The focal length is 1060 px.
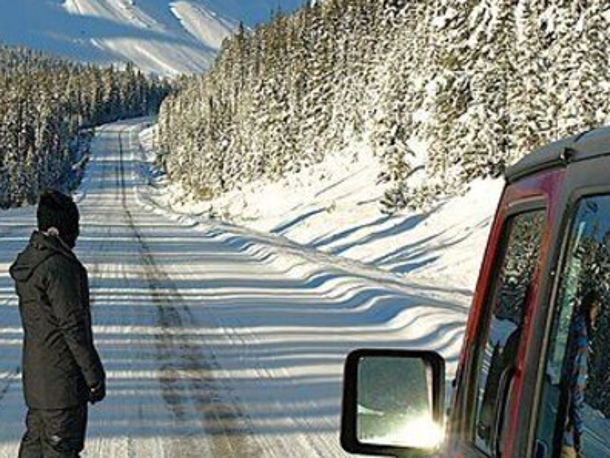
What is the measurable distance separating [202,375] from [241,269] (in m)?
12.8

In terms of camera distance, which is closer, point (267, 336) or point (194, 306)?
point (267, 336)

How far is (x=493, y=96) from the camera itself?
3908 centimetres

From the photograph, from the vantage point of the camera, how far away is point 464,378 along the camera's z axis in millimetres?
2665

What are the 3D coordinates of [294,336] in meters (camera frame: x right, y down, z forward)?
(-0.13, 1.38, 13.44)

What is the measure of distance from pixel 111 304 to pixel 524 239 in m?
14.6

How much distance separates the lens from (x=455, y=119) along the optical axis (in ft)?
139

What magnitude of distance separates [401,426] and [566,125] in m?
31.9

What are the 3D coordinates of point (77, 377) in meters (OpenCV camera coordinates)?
(-1.25, 0.81, 5.73)

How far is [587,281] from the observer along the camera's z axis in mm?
1880

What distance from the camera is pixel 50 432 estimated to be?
18.7 feet

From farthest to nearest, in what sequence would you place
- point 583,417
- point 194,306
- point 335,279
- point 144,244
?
point 144,244 → point 335,279 → point 194,306 → point 583,417

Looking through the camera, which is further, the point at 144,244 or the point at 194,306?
the point at 144,244

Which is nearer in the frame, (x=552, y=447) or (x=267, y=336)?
(x=552, y=447)

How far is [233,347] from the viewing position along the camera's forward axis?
12598mm

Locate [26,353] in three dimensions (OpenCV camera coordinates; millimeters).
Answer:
(-1560, 700, 5840)

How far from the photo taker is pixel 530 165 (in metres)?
2.34

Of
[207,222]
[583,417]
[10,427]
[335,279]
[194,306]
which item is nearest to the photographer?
[583,417]

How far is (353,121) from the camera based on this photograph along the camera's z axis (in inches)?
2853

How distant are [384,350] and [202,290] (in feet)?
53.2

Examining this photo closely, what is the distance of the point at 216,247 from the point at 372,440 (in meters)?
28.8

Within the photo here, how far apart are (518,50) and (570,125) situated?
471 cm

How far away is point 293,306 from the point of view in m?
16.8
